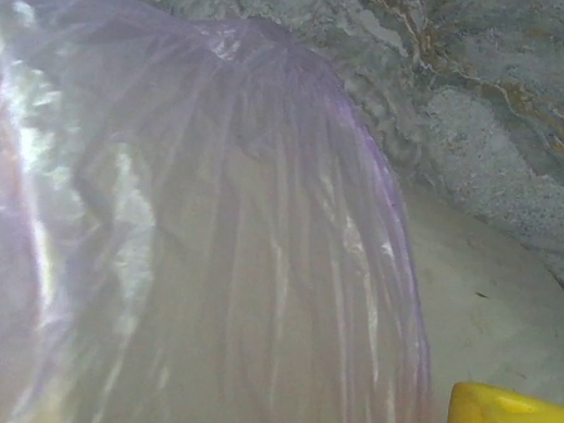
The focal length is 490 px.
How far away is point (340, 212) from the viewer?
0.322 feet

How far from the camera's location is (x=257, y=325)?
78 mm

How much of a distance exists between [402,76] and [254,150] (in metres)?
0.321

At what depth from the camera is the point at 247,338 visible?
0.076 meters

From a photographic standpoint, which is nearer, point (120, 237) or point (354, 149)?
point (120, 237)

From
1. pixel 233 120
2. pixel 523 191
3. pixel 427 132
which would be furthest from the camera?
pixel 427 132

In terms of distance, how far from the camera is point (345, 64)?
0.427 metres

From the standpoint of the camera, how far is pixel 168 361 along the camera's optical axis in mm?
67

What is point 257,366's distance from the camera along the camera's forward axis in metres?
0.075

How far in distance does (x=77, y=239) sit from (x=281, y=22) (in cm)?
46.5

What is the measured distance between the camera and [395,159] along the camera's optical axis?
0.379 m

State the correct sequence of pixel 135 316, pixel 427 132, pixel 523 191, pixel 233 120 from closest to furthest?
pixel 135 316 → pixel 233 120 → pixel 523 191 → pixel 427 132

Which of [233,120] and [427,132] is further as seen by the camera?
[427,132]

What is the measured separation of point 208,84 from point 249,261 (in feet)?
0.129

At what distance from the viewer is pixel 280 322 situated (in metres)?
0.080

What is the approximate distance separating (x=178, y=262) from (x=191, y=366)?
16 millimetres

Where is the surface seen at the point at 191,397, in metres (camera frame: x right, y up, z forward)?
(-0.012, -0.025, 0.067)

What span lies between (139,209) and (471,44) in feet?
1.094

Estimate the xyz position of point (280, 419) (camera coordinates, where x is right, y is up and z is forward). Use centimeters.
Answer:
(0.0, -3.2, 7.4)

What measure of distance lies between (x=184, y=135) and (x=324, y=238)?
0.104ft

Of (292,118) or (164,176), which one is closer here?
(164,176)

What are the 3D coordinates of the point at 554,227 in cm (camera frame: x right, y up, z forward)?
(16.7, -1.0, 29.1)

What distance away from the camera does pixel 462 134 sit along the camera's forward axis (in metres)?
0.342
